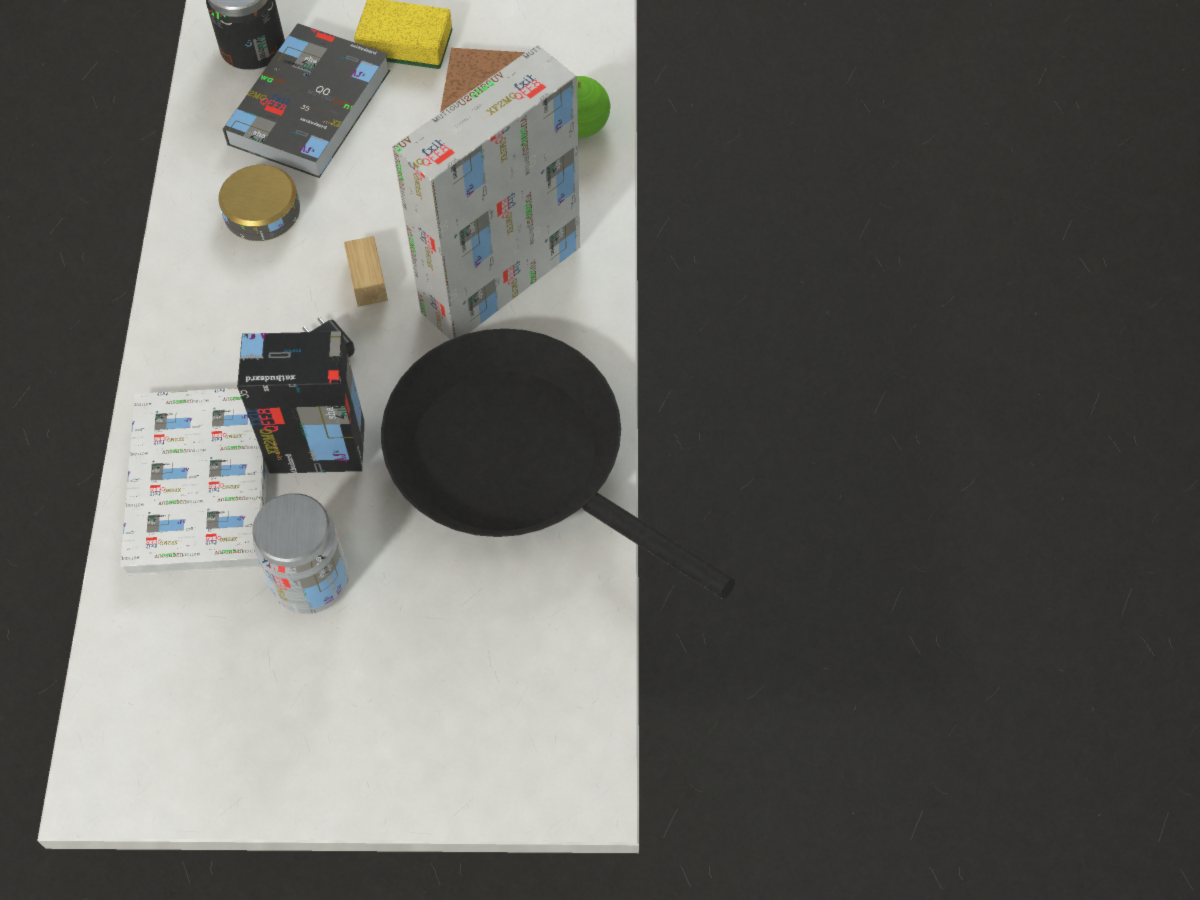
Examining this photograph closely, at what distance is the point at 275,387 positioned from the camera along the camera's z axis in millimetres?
1526

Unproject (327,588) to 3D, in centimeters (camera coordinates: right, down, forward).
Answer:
(-25.8, 13.1, 156.1)

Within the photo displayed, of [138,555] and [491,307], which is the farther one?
[491,307]

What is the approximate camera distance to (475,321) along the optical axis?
1.747 meters

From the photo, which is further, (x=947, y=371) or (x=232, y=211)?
(x=947, y=371)

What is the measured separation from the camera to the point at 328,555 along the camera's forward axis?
4.986 ft

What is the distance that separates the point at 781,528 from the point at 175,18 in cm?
137.2

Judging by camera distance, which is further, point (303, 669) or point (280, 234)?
point (280, 234)

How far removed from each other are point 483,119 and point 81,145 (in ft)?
4.413

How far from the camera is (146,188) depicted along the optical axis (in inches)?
102.99

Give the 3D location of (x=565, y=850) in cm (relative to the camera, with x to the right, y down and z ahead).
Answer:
(-3.1, 36.5, 150.4)

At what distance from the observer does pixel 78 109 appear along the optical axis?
8.844 feet

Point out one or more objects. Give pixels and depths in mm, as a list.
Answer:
- pan (515, 442): 1684 mm
- can (259, 202): 1796 mm

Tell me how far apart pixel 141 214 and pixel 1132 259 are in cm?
154.5

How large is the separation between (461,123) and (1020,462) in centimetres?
115.5

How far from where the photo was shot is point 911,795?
6.993 ft

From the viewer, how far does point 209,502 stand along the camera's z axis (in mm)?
1632

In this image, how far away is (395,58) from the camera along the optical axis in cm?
193.1
